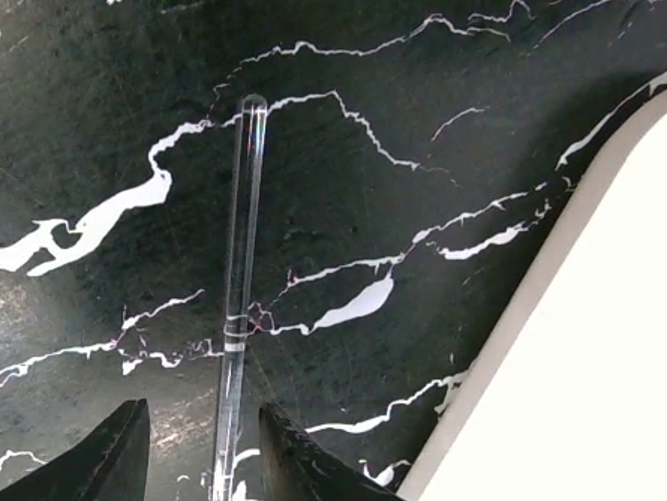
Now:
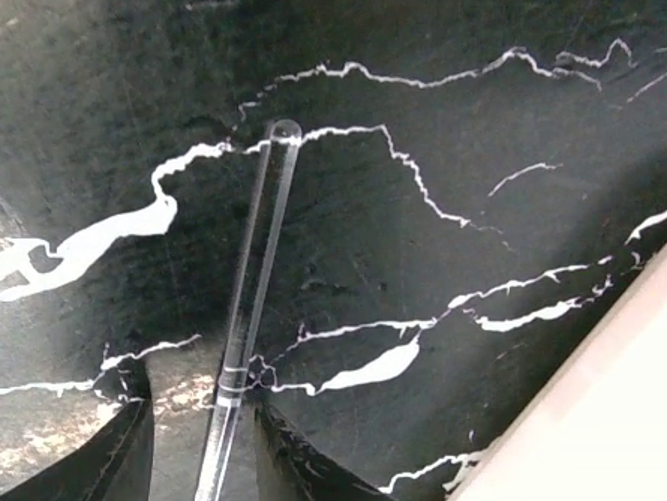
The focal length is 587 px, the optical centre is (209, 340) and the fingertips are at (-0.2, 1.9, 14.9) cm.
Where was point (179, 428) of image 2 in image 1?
[194, 375]
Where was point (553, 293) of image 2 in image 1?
[501, 220]
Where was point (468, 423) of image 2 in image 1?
[447, 347]
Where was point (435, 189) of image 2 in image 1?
[385, 140]
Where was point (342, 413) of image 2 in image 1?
[335, 348]
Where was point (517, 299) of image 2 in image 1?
[471, 228]
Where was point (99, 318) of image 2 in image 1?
[116, 283]
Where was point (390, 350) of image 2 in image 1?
[368, 286]
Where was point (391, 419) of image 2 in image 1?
[379, 350]
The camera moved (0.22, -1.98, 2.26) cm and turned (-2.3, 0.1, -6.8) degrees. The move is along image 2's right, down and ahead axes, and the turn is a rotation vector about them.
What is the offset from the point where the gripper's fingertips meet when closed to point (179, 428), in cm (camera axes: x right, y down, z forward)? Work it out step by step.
Match in image 1: (194, 375)
Lens distortion: small
With the camera's turn undone = (194, 375) rotated by (2.3, -0.1, 6.8) degrees = (190, 349)
Shift in y = 349 - 428 = -79 px
Pixels from centre = 349 - 340 = 9 px
Depth = (focal length · move down - pixels from centre · move ahead) / shift = (587 · (-1.98) - 9 · 2.26) / (-79) = (-1162.26 - 20.34) / (-79) = -1182.6 / (-79) = 15.0 cm
Right of the camera = (x - centre x) · depth / focal length = (179 - 209) · 15.0 / 587 = -0.8 cm
Down from the camera = (y - centre y) · depth / focal length = (428 - 340) · 15.0 / 587 = 2.2 cm
Offset = (right, down, depth) - fingertips = (-0.8, 2.2, 15.0) - (-0.2, 1.9, 14.9) = (-0.6, 0.3, 0.1) cm
Between the fingers? yes
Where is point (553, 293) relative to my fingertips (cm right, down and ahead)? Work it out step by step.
Match in image 1: (501, 220)
Lens distortion: small
With the camera's turn undone = (501, 220) rotated by (2.3, -0.1, 6.8) degrees = (516, 231)
Shift in y = 231 - 293 = -62 px
Pixels from centre = 231 - 340 = -109 px
Depth = (focal length · move down - pixels from centre · move ahead) / shift = (587 · (-1.98) - (-109) · 2.26) / (-62) = (-1162.26 - (-246.34)) / (-62) = -915.92 / (-62) = 14.8 cm
Right of the camera = (x - centre x) · depth / focal length = (553 - 209) · 14.8 / 587 = 8.7 cm
Down from the camera = (y - centre y) · depth / focal length = (293 - 340) · 14.8 / 587 = -1.2 cm
Offset = (right, down, depth) - fingertips = (8.7, -1.2, 14.8) - (-0.2, 1.9, 14.9) = (8.9, -3.1, -0.1) cm
Between the fingers? no
